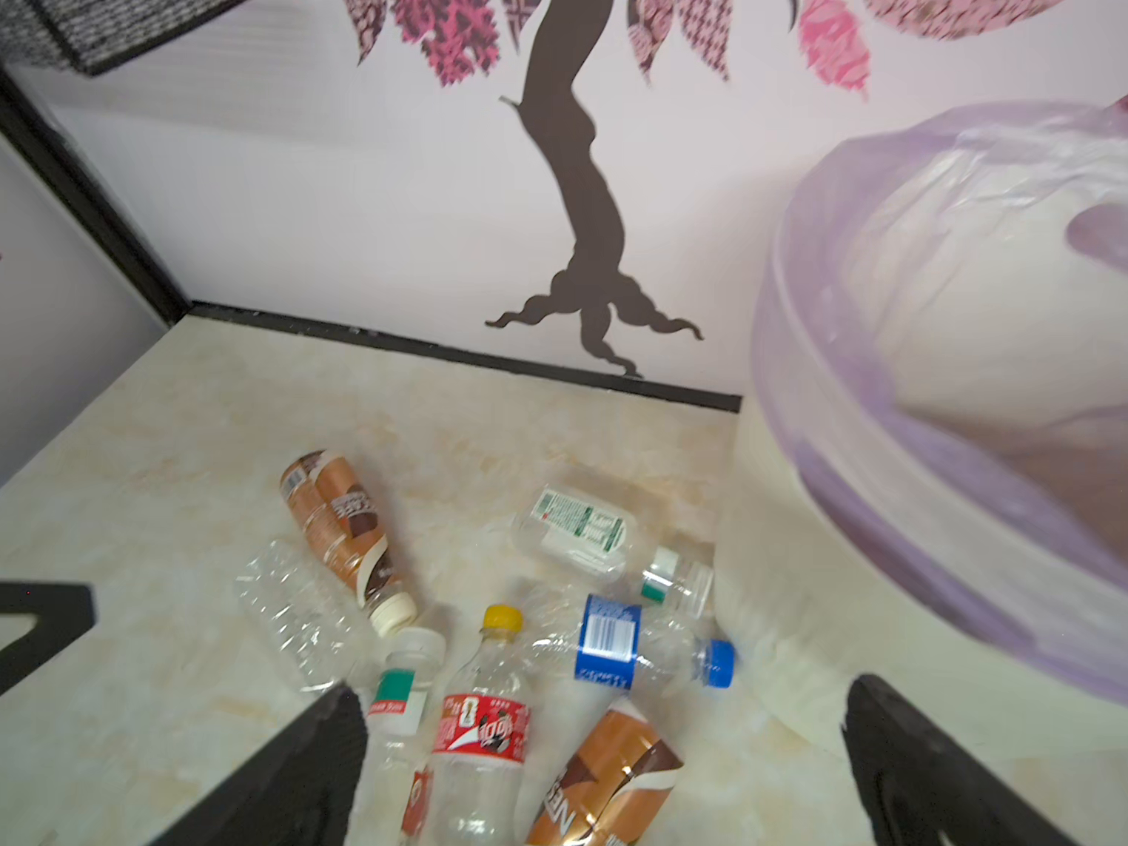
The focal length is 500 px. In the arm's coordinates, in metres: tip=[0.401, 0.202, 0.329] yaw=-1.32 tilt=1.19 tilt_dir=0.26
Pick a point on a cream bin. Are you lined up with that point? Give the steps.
Cream bin: at (989, 386)
Where the gripper would land, going straight down: (615, 829)
Gap right in the picture ≈ 0.270 m
Gap up in the picture ≈ 0.220 m
Picture right, in the arm's axes = (cos(yaw), sin(yaw)) = (cos(-1.32), sin(-1.32)) = (0.248, -0.969)
Picture up, in the arm's axes = (-sin(yaw), cos(yaw)) = (0.969, 0.248)
Move = gap right * picture right + gap up * picture up = 0.270 * (0.248, -0.969) + 0.220 * (0.969, 0.248) = (0.280, -0.207) m
New position = tip + move = (0.401, 0.202) + (0.280, -0.207) = (0.681, -0.005) m
Length of the move = sqrt(0.280^2 + (-0.207)^2) = 0.348 m
Lined up (within 0.02 m)? 0.348 >= 0.02, so no
